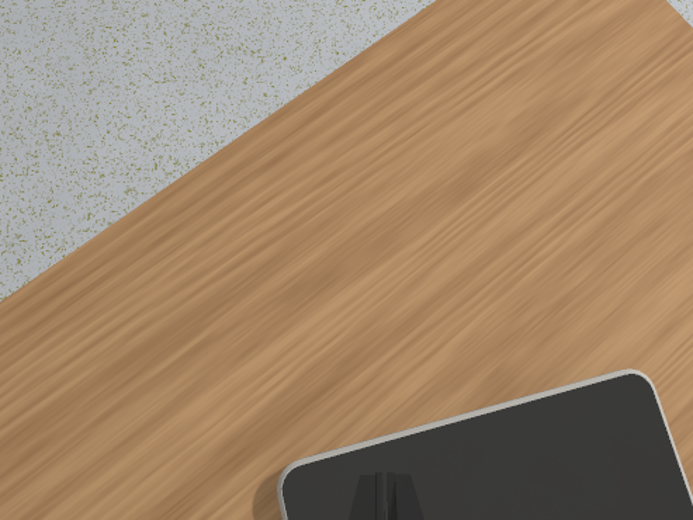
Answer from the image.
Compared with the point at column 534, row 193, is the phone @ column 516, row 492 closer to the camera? Yep.
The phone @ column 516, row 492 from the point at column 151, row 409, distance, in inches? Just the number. 5.6
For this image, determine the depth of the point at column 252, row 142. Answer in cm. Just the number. 27.9
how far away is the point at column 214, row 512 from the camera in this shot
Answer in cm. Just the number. 24.5
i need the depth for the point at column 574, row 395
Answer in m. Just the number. 0.249
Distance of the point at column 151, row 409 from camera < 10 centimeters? Nope.
